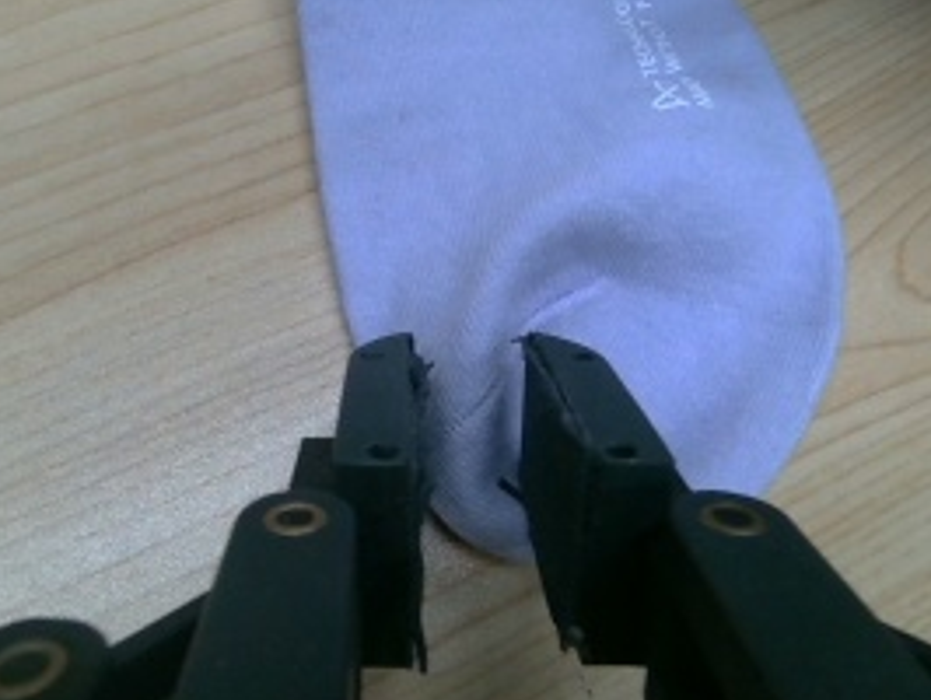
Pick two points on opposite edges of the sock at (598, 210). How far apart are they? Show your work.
Physical size ≈ 7.3 cm
Endpoints: (336, 263), (820, 167)
Apparent size = √((820 − 336)² + (263 − 167)²) = 493 px
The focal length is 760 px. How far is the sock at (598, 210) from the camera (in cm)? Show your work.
Distance from the camera = focal length × physical size ÷ apparent size = 760 × 7.3 ÷ 493 = 11.3 cm
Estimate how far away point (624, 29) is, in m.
0.126
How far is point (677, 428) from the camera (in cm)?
9.8
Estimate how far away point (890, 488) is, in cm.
11.7
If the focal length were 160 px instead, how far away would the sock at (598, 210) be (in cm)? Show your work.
Distance from the camera = focal length × physical size ÷ apparent size = 160 × 7.3 ÷ 493 = 2.4 cm
